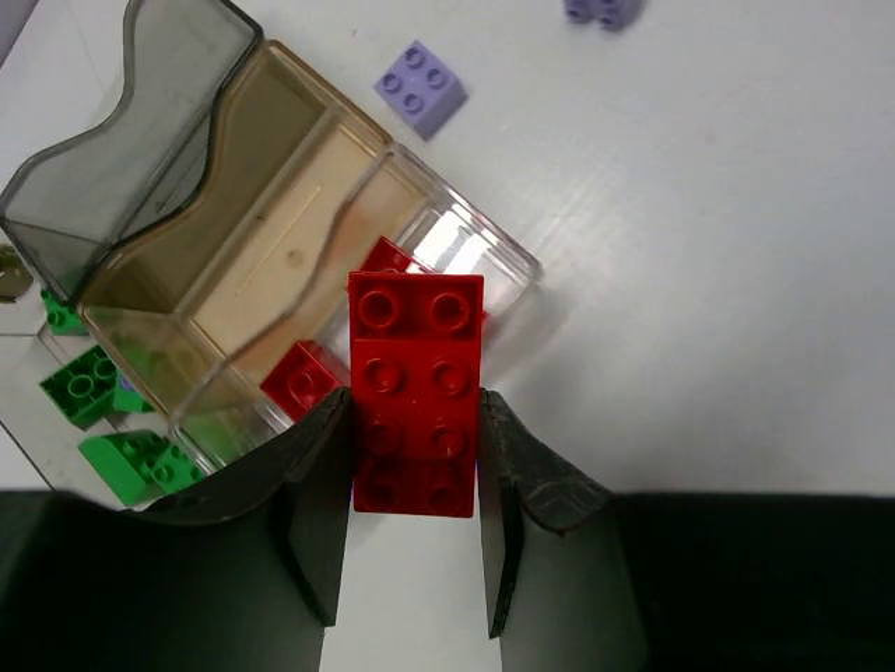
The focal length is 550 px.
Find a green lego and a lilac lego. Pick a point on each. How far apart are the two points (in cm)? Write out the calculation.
Green lego: pixel (79, 388), depth ≈ 31.4 cm
Lilac lego: pixel (417, 87), depth ≈ 26.7 cm
Offset across the image ≈ 24.8 cm
Depth offset = 31.4 - 26.7 = 4.7 cm
Distance = sqrt(offset across the image^2 + depth offset^2) = sqrt(24.8^2 + 4.7^2) = 25.2 cm
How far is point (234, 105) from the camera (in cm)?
24.6
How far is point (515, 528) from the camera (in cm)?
7.4
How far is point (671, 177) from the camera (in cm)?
25.2
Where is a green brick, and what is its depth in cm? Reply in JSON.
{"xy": [122, 458], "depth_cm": 29.2}
